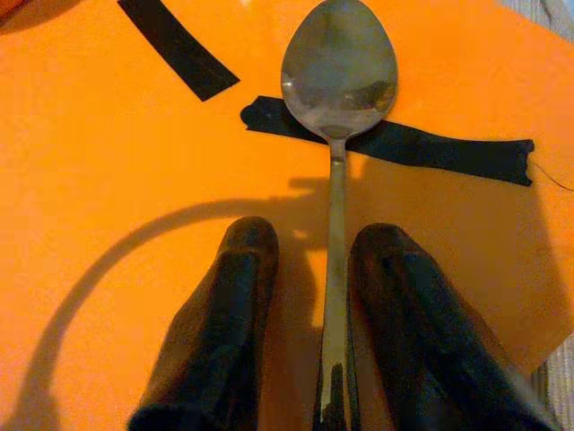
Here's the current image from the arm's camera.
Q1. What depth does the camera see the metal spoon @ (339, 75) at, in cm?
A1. 12.5 cm

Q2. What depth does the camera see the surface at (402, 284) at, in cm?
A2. 6.9 cm

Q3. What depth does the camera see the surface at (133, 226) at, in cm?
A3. 11.4 cm

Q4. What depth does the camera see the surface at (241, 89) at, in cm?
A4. 13.4 cm

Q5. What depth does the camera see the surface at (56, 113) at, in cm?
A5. 13.4 cm

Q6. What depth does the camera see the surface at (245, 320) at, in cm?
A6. 6.2 cm

